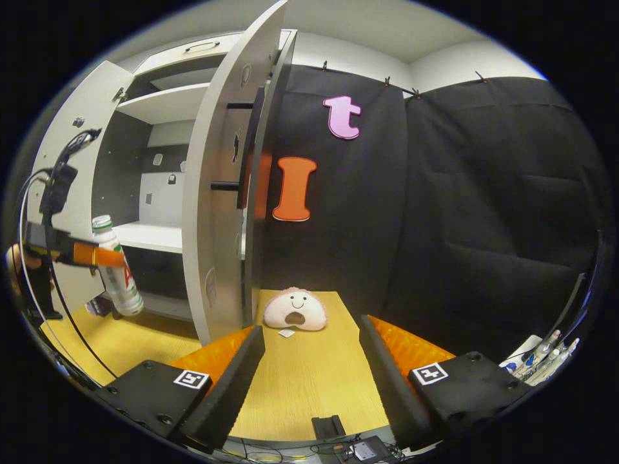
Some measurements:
Query: Quick one: how much further out is the point at [367, 88] than the point at [190, 104]?
Result: 40.8 cm
Query: Quick one: how much further out is the point at [391, 284] than the point at [418, 291]?
Result: 15.7 cm
Query: Quick one: how much further out is the point at [293, 231] than the point at [142, 173]?
Result: 35.1 cm
Query: Give me the range from the camera to the point at [378, 300].
Result: 108.0 cm
Query: The point at [418, 291] from the point at [391, 284], distance?
Result: 18.4 cm
Query: how far is the point at [367, 88] from the point at [378, 300] in real life
Result: 138.5 cm
